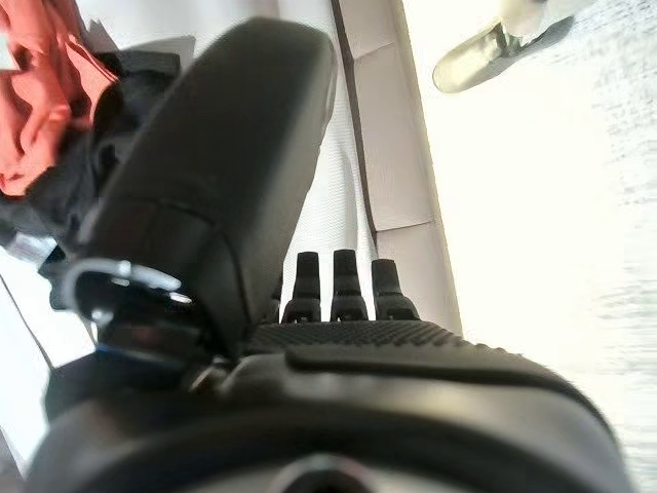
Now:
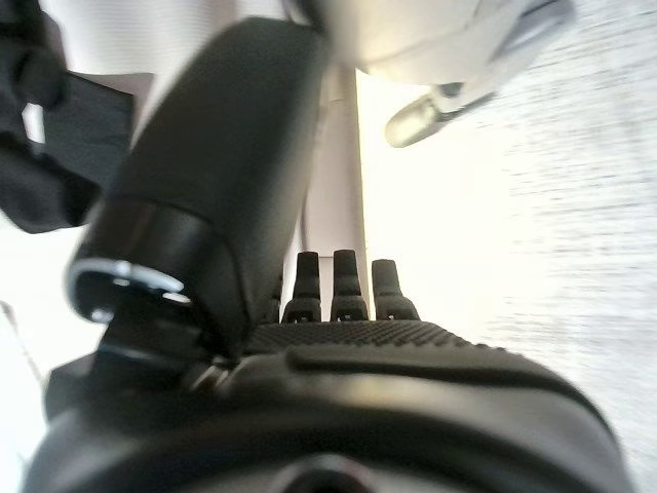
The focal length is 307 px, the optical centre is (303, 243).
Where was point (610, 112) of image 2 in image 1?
out of view
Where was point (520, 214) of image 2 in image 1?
[629, 155]
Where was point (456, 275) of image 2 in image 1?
[554, 245]
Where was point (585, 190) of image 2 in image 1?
out of view
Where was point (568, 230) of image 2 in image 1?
out of view
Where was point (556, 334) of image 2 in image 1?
out of view
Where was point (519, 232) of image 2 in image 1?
[631, 178]
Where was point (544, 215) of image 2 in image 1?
out of view
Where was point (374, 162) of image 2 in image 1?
[432, 129]
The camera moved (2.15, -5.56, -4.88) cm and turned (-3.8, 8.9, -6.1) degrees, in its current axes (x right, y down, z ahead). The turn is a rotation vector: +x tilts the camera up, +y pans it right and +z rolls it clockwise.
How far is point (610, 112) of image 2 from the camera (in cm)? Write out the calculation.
Match in image 1: out of view, so can't triangulate
Estimated depth ≈ 43.2 cm
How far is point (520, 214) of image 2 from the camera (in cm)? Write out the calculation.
Match in image 1: (629, 155)
Lens distortion: small
Corrected for the turn = (629, 155) rotated by (3.8, -8.9, 6.1) degrees = (553, 175)
Parallax in y = 175 − 214 = -39 px
Pixels from centre = 175 − 243 = -68 px
Depth = (focal length × move down − pixels from centre × move ahead) ÷ parallax = (307 × (-5.56) − (-68) × (-4.88)) ÷ (-39) = (-1706.92 − 331.84) ÷ (-39) = -2038.76 ÷ (-39) = 52.3 cm
